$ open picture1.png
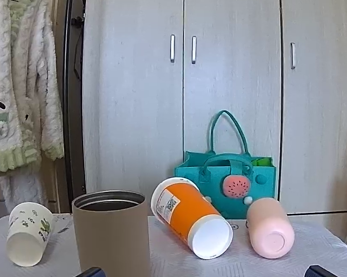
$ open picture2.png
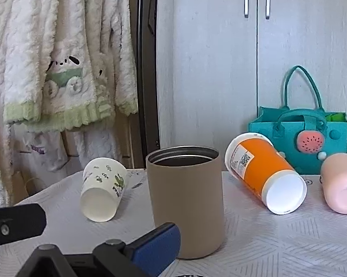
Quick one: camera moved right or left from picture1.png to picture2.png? Left.
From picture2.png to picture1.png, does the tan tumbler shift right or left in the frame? Left.
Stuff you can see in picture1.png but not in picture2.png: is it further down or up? Up.
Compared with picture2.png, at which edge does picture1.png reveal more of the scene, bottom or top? Top.
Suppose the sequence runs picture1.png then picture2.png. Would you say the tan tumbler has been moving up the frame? Yes.
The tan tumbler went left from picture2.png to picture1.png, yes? Yes.
